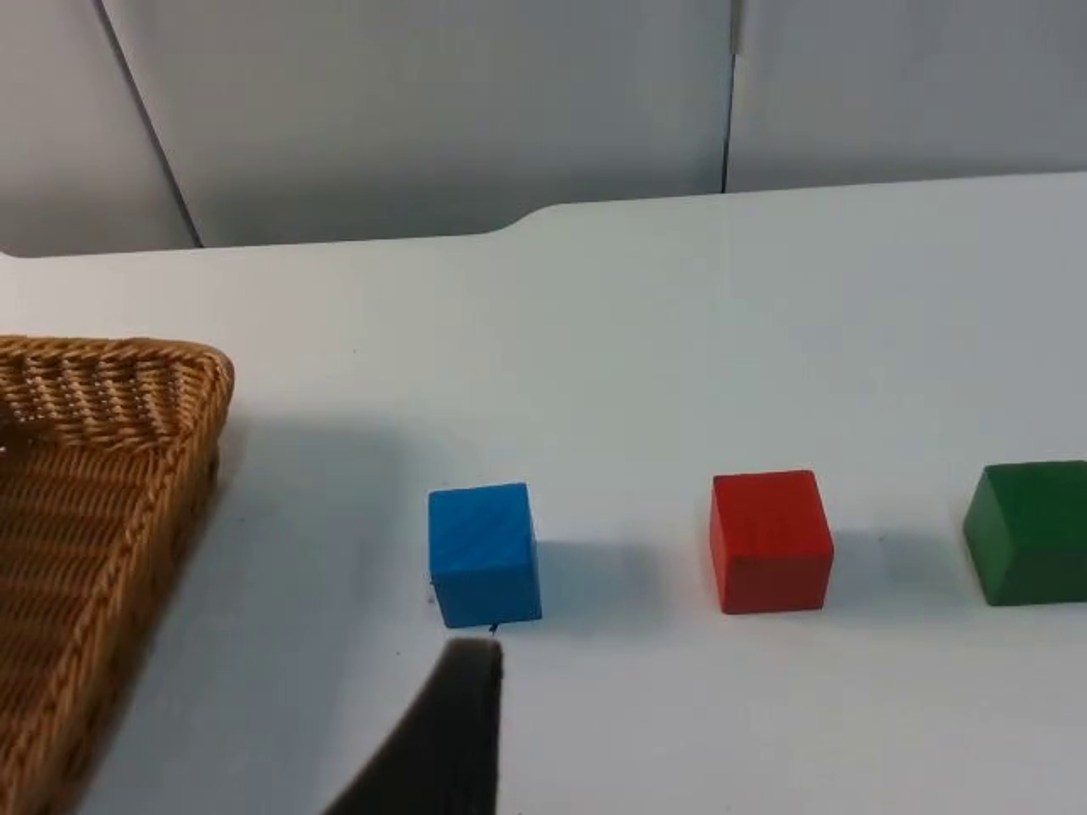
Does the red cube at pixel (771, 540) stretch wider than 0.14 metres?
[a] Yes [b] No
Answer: [b]
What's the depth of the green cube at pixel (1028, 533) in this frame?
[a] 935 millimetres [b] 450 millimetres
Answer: [b]
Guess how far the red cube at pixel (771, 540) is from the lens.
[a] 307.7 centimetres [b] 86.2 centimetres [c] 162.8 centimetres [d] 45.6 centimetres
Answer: [d]
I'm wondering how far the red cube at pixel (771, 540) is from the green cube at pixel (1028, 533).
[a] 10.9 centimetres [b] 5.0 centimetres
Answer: [a]
